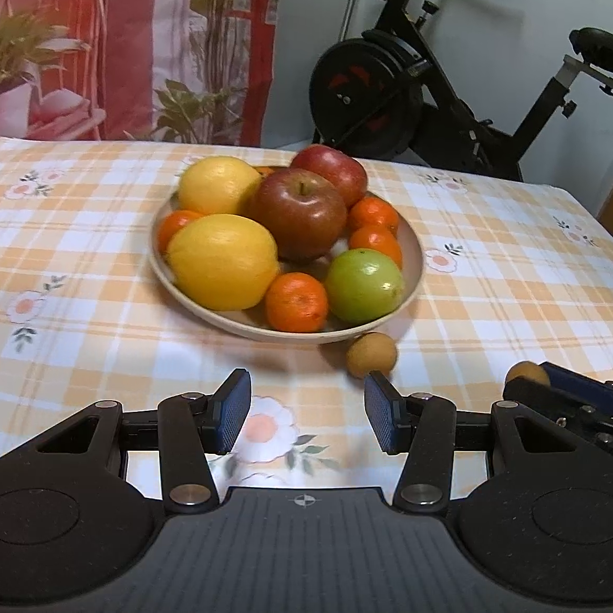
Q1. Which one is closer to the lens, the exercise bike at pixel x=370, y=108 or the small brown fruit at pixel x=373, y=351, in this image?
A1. The small brown fruit.

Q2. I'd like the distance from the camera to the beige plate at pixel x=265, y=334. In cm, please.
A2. Approx. 20.2 cm.

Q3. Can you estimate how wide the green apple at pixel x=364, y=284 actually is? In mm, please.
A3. Approx. 46 mm.

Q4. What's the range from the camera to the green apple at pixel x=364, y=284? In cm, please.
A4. Approx. 22.1 cm.

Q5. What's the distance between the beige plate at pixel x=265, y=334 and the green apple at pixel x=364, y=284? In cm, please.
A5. Approx. 6.3 cm.

